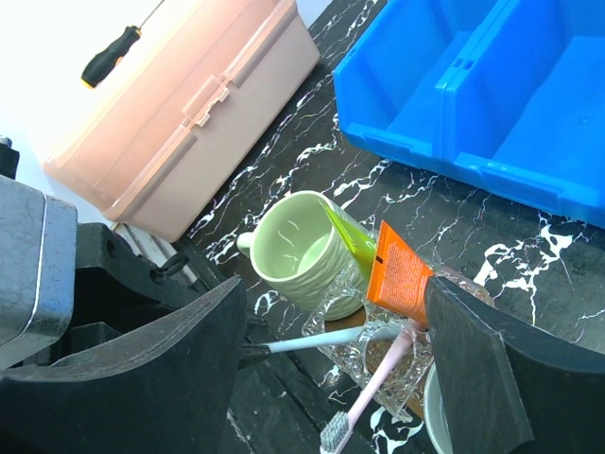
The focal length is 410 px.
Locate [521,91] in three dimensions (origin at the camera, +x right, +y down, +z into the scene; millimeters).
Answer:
(227, -141, 403)

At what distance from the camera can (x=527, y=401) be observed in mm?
67

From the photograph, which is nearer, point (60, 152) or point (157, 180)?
point (60, 152)

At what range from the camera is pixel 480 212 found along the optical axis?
1.297ft

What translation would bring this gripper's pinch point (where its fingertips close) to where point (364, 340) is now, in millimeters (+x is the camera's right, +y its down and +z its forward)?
(37, 60, 133)

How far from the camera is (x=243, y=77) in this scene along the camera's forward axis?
0.61m

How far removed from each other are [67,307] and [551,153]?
16.37 inches

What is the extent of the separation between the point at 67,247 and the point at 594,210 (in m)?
0.33

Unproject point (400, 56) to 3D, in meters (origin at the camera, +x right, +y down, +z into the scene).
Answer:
(0.121, -0.209, 0.494)

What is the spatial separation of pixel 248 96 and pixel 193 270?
27.2cm

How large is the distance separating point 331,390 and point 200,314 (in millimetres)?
323

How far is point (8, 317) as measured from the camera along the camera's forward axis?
0.10 m

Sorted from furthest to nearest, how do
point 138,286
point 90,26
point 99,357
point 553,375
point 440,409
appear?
point 90,26
point 440,409
point 138,286
point 99,357
point 553,375

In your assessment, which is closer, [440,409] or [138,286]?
[138,286]

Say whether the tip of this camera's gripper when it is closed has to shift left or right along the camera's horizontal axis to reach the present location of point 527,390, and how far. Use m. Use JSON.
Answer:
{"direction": "right", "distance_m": 0.032}

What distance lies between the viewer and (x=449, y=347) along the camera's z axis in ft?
0.37

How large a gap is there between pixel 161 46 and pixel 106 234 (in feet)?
1.48

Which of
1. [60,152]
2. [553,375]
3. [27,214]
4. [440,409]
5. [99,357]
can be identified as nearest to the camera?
[553,375]

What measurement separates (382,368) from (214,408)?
169 millimetres

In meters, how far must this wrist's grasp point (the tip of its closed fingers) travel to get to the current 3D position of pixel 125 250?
0.09

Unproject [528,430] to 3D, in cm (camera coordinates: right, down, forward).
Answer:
(3.9, 3.5, 6.7)

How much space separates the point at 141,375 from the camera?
0.235 ft

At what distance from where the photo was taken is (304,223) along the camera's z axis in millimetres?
418

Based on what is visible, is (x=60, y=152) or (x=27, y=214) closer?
(x=27, y=214)

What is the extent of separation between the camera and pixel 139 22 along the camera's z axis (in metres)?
0.59

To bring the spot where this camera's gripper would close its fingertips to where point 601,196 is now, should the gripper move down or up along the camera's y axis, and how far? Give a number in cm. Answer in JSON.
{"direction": "up", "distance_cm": 4.2}

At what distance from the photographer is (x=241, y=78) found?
60.9 cm
